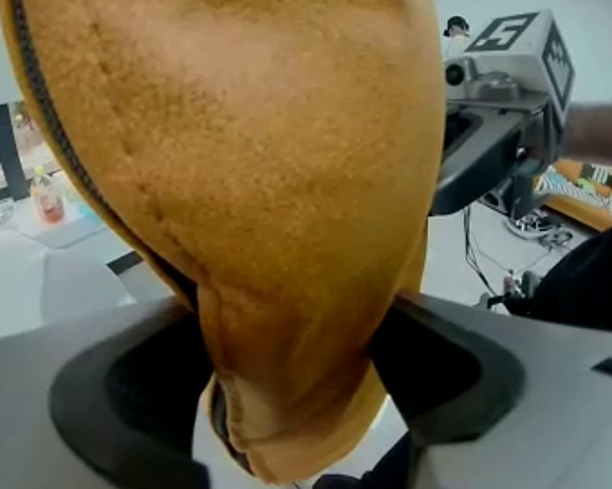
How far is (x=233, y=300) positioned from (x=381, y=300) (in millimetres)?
43

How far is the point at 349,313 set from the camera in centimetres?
8.2

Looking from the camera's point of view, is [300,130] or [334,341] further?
[334,341]

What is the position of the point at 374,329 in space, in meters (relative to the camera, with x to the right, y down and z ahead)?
(0.022, 0.028, 0.092)

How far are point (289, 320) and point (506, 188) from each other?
0.628 feet

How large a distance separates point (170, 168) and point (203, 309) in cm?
3.8

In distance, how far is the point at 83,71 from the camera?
37 millimetres

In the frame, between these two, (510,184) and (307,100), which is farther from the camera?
(510,184)

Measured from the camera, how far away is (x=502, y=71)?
13.8 centimetres

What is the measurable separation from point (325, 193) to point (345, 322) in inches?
1.65

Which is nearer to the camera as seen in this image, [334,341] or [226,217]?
[226,217]

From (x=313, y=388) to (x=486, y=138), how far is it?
0.15 metres

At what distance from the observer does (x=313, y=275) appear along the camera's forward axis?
7.0cm

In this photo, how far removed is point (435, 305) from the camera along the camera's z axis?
0.08m

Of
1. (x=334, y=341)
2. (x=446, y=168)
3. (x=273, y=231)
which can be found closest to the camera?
(x=273, y=231)

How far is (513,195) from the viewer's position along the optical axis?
0.593 ft

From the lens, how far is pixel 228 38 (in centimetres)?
4.1

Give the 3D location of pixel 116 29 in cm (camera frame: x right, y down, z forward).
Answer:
(-3.7, -3.9, 3.4)

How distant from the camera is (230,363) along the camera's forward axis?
8.4cm

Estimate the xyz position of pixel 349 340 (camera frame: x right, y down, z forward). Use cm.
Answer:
(1.4, 3.1, 8.9)

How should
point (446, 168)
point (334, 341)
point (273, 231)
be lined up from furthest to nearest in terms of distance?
point (446, 168) > point (334, 341) > point (273, 231)

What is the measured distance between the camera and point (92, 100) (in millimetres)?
40

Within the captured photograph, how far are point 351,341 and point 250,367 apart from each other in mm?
32
